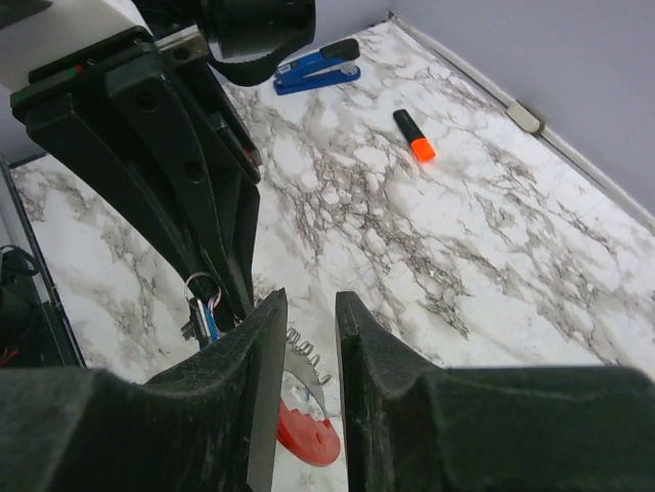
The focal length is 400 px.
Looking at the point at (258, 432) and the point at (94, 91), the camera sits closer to the point at (258, 432).
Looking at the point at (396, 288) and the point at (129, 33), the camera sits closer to the point at (129, 33).
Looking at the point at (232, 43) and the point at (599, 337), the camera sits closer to the point at (232, 43).
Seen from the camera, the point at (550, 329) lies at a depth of 19.0 inches.
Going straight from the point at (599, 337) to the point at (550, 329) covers 2.3 inches.
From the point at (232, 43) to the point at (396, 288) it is 13.8 inches.
